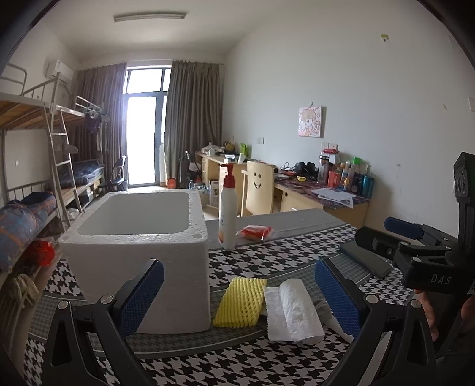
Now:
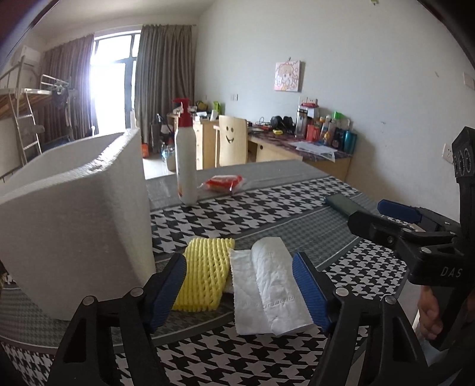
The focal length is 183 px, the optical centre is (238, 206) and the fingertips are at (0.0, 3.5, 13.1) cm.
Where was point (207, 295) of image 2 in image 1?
[249, 316]
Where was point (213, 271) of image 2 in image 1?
[252, 301]
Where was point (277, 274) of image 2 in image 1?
[297, 304]
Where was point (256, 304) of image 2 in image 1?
[282, 323]
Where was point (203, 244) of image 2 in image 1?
[243, 282]
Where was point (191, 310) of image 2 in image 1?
[236, 326]
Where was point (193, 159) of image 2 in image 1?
[235, 213]
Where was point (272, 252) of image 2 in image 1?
[294, 289]
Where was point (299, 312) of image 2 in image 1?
[310, 328]
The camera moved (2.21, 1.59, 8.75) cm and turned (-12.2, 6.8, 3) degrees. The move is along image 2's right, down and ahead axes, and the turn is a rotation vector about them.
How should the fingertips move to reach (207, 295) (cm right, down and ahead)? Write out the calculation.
Same point in image 1: (249, 316)
Lens distortion: too large to triangulate
Depth ≈ 15.2 cm
Right of the camera ≈ -2.9 cm
Down from the camera ≈ 8.1 cm
Offset = (right, down, depth) − fingertips = (-2.9, 8.1, 15.2) − (0.0, 3.5, 13.1) = (-2.9, 4.6, 2.1) cm
Between the fingers? no
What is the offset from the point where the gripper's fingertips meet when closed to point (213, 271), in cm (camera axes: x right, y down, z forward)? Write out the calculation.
Same point in image 1: (252, 301)
Lens distortion: too large to triangulate
Depth ≈ 18.3 cm
Right of the camera ≈ -2.7 cm
Down from the camera ≈ 6.8 cm
Offset = (right, down, depth) − fingertips = (-2.7, 6.8, 18.3) − (0.0, 3.5, 13.1) = (-2.7, 3.3, 5.2) cm
Between the fingers? no
